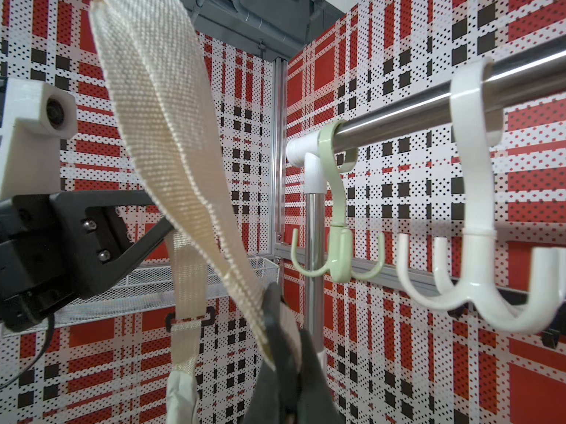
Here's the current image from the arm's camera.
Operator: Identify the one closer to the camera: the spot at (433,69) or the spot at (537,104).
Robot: It's the spot at (537,104).
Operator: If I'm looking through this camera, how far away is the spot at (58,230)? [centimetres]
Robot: Maybe 16.8 centimetres.
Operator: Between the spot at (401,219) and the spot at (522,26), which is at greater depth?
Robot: The spot at (401,219) is farther.
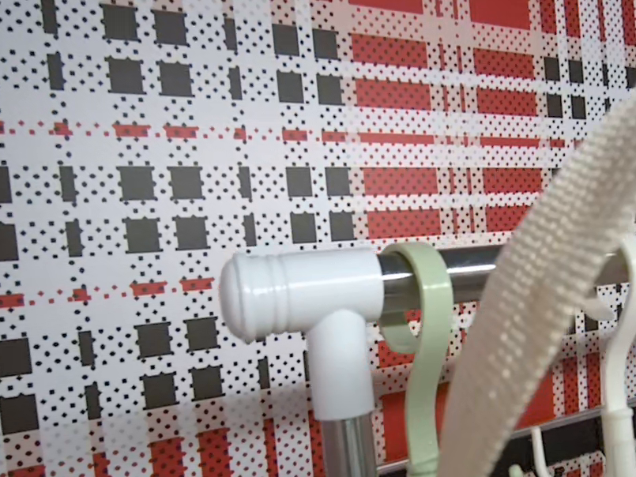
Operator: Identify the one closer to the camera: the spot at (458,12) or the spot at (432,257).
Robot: It's the spot at (432,257).
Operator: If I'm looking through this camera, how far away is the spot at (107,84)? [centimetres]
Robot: Maybe 41.4 centimetres.
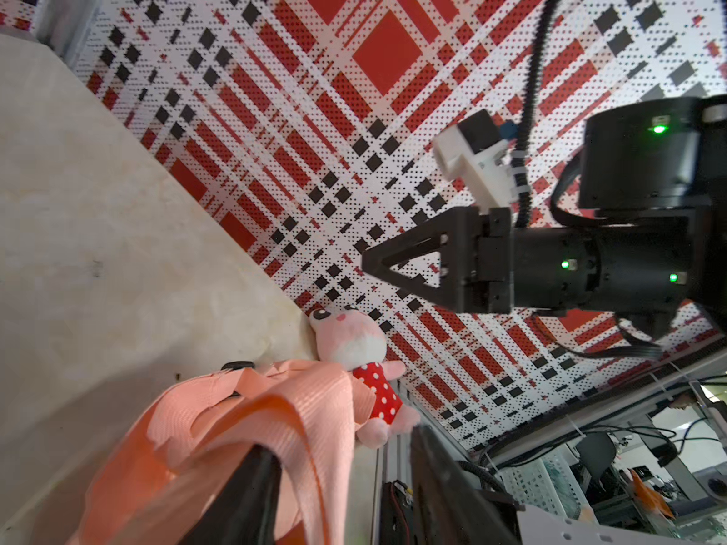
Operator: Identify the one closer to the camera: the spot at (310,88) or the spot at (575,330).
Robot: It's the spot at (310,88).
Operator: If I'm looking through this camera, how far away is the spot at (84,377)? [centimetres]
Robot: Maybe 22.6 centimetres.
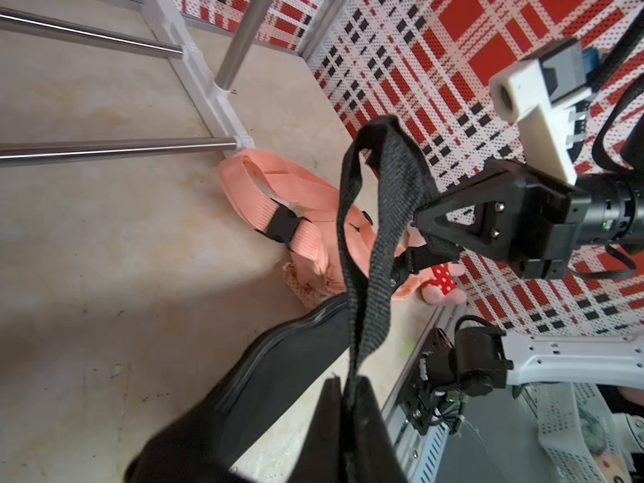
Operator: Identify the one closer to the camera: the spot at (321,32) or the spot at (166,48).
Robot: It's the spot at (166,48).
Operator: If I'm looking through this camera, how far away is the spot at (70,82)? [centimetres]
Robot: Maybe 34.6 centimetres.
